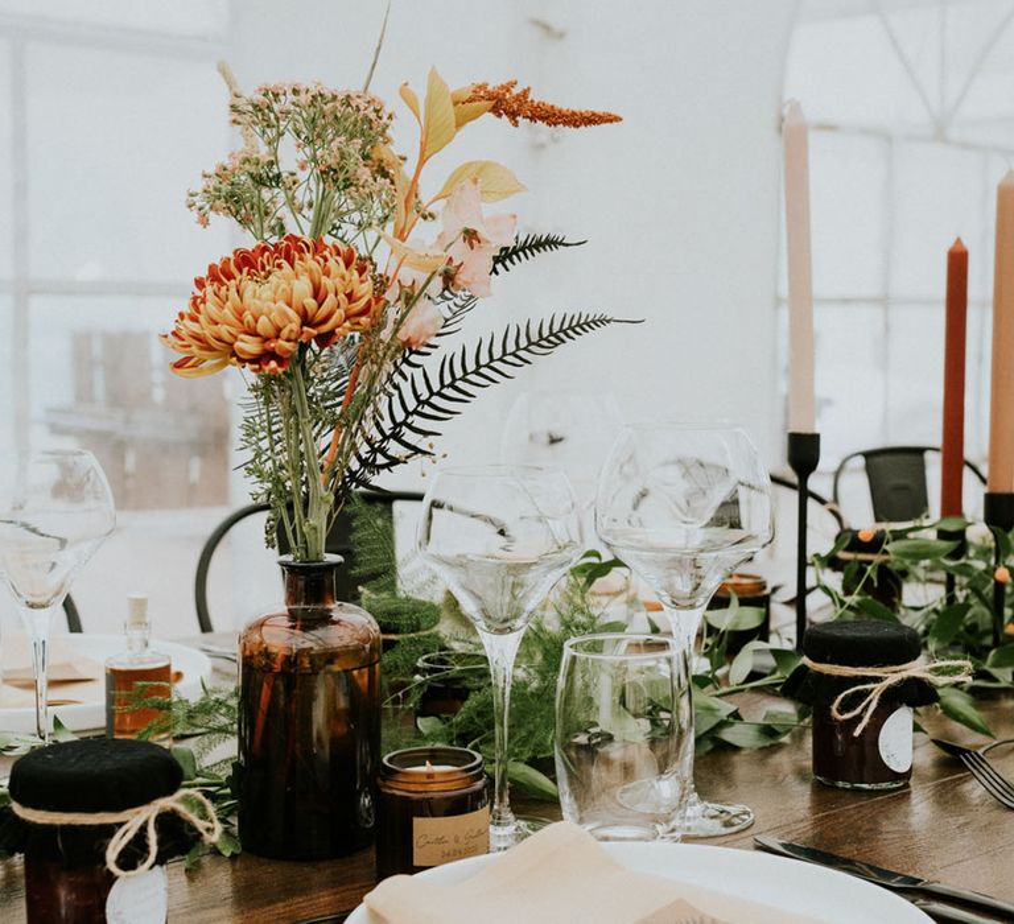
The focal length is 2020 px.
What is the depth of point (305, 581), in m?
1.13
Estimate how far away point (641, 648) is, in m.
1.10
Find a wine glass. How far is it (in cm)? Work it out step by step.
Pixel: (687, 535)
Edges: (675, 424), (714, 836)
Size in pixels = √((714 - 675)² + (836 - 424)²) = 414 px
Physical size ≈ 24.6 cm
Distance = focal length · physical size / size in pixels = 2020 · 24.6 / 414 = 120.0 cm
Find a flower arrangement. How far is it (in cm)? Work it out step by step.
Pixel: (357, 284)
Edges: (293, 553), (432, 70)
Size in pixels = √((432 - 293)² + (553 - 70)²) = 503 px
Physical size ≈ 28.2 cm
Distance = focal length · physical size / size in pixels = 2020 · 28.2 / 503 = 113.2 cm
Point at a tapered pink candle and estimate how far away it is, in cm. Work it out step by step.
Pixel: (798, 268)
Edges: (792, 99), (803, 432)
Size in pixels = √((803 - 792)² + (432 - 99)²) = 333 px
Physical size ≈ 23.6 cm
Distance = focal length · physical size / size in pixels = 2020 · 23.6 / 333 = 143.2 cm
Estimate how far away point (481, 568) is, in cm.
111.1
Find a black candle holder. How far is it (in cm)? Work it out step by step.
Pixel: (802, 470)
Edges: (799, 650), (804, 433)
Size in pixels = √((804 - 799)² + (650 - 433)²) = 217 px
Physical size ≈ 15.3 cm
Distance = focal length · physical size / size in pixels = 2020 · 15.3 / 217 = 142.4 cm
